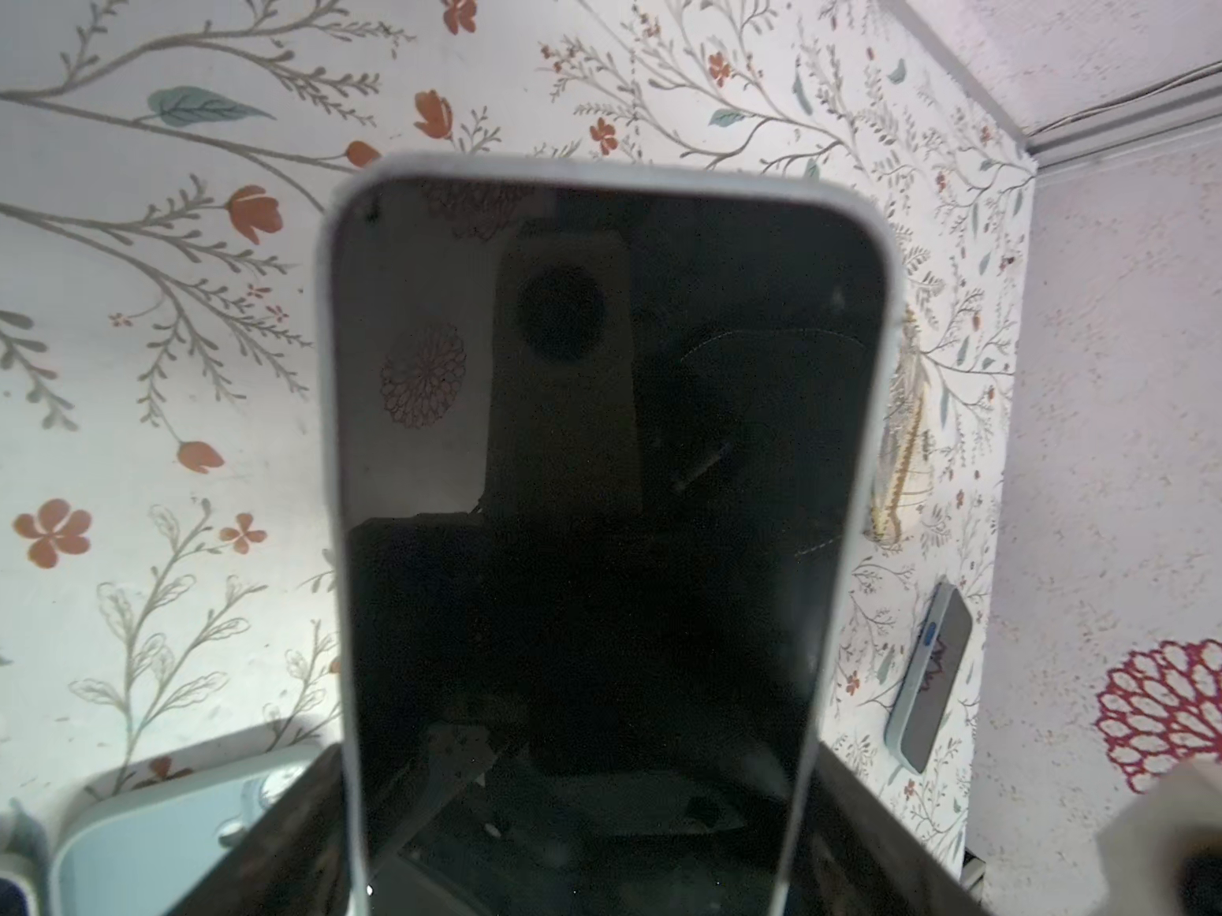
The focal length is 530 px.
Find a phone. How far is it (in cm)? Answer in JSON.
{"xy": [946, 628], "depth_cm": 44.8}
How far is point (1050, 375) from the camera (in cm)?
56.6
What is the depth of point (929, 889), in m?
0.060
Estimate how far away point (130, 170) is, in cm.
14.7
